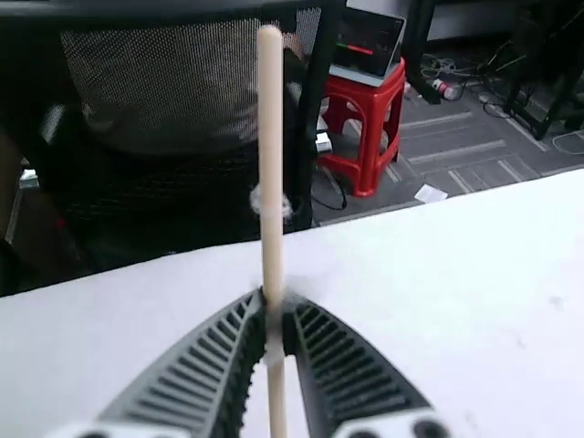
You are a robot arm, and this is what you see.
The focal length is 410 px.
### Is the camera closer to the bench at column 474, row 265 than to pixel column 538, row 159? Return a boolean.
True

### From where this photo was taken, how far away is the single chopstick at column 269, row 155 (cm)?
Its depth is about 12 centimeters.

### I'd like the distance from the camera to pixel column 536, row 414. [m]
Looks like 0.31 meters.

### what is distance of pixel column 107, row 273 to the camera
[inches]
Looks like 14 inches.

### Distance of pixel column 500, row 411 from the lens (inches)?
Depth: 12 inches.

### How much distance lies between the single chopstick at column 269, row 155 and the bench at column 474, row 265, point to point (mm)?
Just about 312 millimeters.

